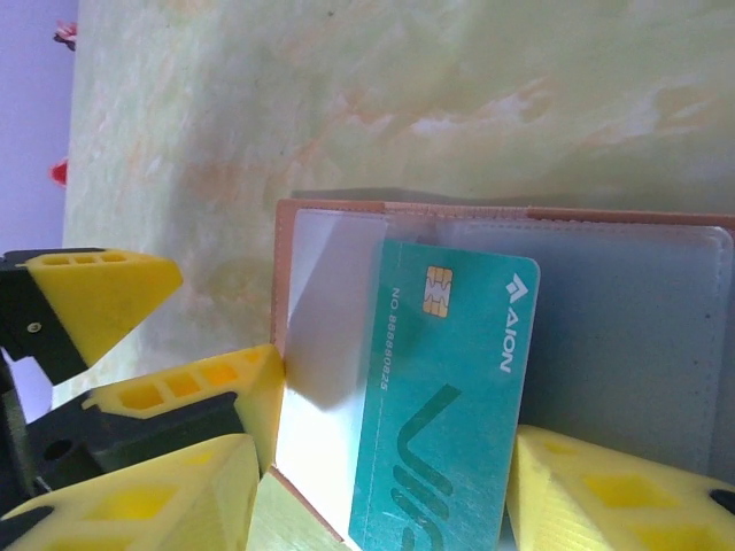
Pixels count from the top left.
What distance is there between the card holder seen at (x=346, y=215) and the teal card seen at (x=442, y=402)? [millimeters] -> Best guess: 72 millimeters.
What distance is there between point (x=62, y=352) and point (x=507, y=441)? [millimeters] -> Best guess: 208 millimeters.
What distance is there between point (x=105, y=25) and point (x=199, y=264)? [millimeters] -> Best guess: 324 millimeters.
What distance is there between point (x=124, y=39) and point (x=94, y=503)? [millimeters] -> Best guess: 406 millimeters.
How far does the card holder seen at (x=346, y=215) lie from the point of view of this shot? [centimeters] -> Looks like 14.5 centimeters.
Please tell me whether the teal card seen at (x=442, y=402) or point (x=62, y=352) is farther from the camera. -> Point (x=62, y=352) is the farther one.
